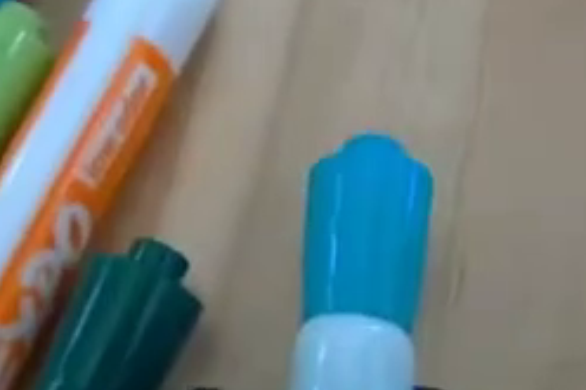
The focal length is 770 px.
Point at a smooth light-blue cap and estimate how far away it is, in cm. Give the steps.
Pixel: (367, 239)
Endpoints: (356, 314), (377, 135)
Size in pixels = √((377 − 356)² + (314 − 135)²) = 180 px
Real size ≈ 2.2 cm
Depth = focal length × real size ÷ size in pixels = 770 × 2.2 ÷ 180 = 9.4 cm
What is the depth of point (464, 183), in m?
0.10
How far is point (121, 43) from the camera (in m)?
0.10
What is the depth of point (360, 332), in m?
0.08
